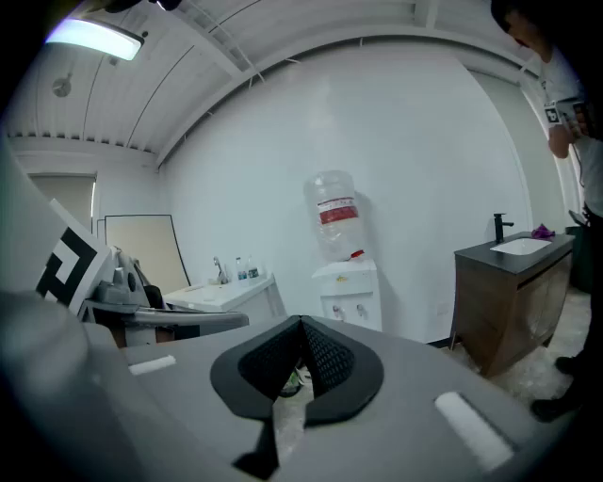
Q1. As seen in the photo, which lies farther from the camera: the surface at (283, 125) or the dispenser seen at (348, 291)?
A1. surface at (283, 125)

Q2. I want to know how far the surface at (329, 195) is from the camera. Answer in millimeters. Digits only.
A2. 605

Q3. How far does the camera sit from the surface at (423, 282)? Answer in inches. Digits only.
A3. 27.4

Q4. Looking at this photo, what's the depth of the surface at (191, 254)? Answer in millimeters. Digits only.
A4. 1336

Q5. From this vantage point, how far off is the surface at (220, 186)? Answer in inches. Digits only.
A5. 42.7

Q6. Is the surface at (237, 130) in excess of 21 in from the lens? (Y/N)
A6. Y

